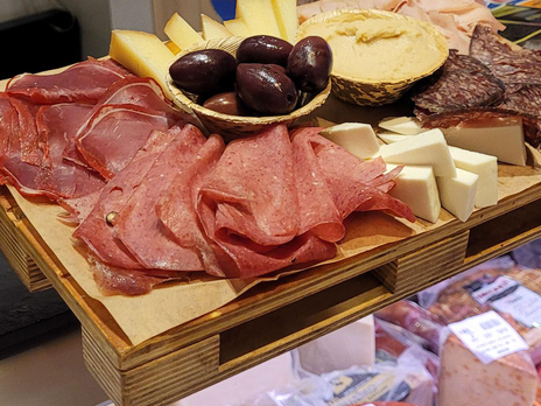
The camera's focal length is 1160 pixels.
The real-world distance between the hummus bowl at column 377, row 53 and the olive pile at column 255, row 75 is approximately 4.5 inches.
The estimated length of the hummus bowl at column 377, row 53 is 3.4 inches.
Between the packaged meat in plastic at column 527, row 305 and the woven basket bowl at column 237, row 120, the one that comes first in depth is the woven basket bowl.
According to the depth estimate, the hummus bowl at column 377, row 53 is 26.8 inches from the camera.
